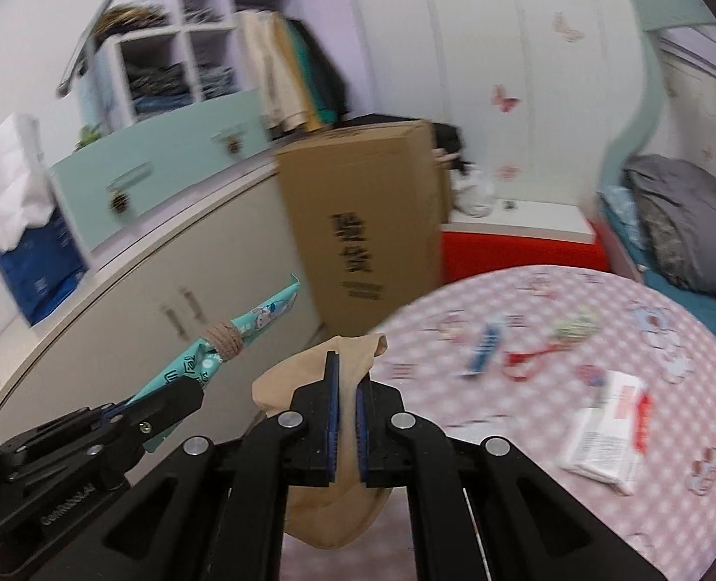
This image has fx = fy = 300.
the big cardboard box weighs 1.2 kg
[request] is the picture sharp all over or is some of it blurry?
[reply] somewhat blurry, especially the background
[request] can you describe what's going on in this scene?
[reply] a black robot gripper is in the foreground with a tan, cloth-like piece at its fingertips, and another black arm on the left is by a teal patterned packet with a brown band around it. behind them is a rounded surface with a pink and white patterned cover and a few small items on it. further back there's a big cardboard box, white cabinets, hanging clothes and a wall with butterfly decorations.
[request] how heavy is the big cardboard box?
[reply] 1.2 kg
[request] the blue wrapper located at x=486, y=349 further than 200 millimetres from cam
Format: JSON
[reply] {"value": true}
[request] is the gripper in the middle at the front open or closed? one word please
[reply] closed
